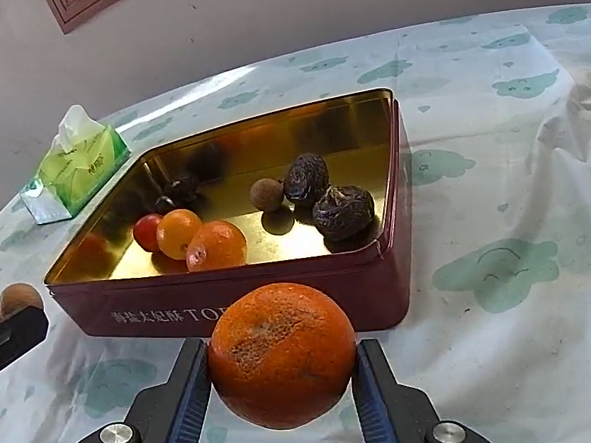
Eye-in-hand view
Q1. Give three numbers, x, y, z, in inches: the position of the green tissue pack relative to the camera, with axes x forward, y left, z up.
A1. (19.9, 9.6, 4.3)

